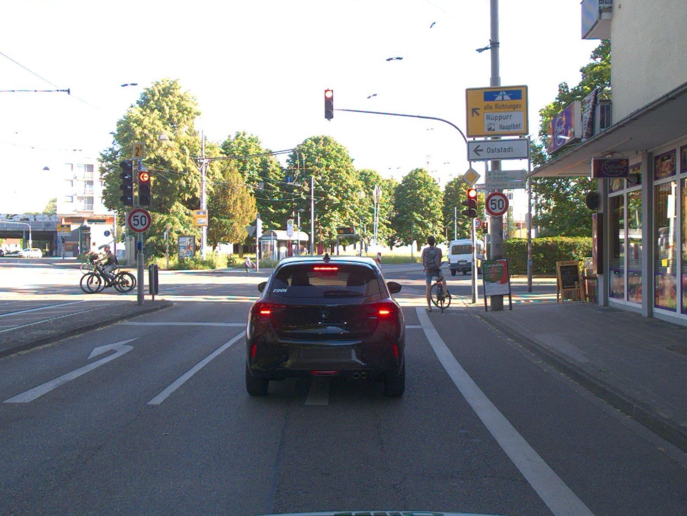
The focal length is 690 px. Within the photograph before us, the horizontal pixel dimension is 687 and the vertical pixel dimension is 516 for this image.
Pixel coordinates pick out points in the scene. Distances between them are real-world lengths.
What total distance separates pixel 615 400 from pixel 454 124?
565 inches

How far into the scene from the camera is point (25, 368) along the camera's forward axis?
8.91m

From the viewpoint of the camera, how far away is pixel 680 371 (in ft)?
25.8

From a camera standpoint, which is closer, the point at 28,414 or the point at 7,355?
the point at 28,414

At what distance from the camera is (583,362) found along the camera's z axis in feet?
28.9

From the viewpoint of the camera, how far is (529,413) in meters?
6.65

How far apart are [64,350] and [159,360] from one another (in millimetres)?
1953

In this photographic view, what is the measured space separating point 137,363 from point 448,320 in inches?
307

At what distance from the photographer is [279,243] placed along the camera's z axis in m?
62.2

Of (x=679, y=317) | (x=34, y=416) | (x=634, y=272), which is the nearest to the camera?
(x=34, y=416)

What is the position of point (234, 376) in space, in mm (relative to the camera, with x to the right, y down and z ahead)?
(-1335, 1388, 8532)

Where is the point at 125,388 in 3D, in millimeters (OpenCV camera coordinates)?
(-2416, 1383, 7730)

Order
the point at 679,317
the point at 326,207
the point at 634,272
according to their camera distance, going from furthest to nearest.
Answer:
the point at 326,207 → the point at 634,272 → the point at 679,317

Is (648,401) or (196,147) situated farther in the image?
(196,147)

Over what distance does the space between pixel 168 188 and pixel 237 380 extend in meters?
53.0

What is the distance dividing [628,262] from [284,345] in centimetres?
1075

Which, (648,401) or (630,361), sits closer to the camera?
(648,401)

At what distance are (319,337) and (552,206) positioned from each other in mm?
37100

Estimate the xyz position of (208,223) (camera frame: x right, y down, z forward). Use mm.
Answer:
(-10609, -2553, 54722)

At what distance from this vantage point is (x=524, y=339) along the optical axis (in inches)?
453

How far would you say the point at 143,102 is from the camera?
60.6 meters

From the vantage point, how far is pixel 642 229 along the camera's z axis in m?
13.9

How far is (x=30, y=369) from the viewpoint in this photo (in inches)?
352
